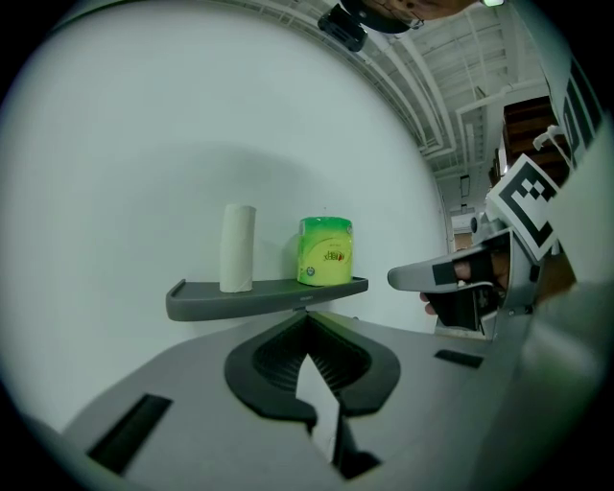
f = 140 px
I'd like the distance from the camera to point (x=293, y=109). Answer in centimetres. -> 28.9 centimetres.
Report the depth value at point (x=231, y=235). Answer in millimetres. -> 156 millimetres.
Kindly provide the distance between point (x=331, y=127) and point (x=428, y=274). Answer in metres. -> 0.468 metres.
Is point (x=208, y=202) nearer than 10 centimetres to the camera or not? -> No.
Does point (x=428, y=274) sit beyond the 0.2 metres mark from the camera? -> No.
